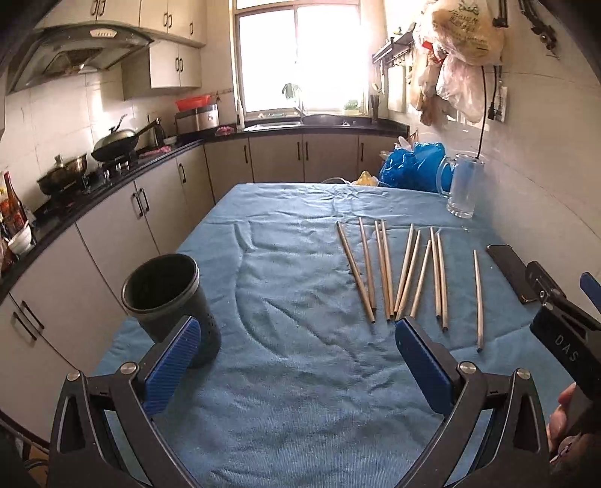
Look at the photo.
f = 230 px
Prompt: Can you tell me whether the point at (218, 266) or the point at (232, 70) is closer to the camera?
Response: The point at (218, 266).

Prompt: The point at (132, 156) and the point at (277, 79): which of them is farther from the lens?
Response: The point at (277, 79).

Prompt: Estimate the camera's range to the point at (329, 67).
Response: 152 cm.

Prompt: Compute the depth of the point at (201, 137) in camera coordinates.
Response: 144 cm.

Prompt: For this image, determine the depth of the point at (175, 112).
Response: 164 cm.

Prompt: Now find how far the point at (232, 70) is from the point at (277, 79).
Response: 42 cm.

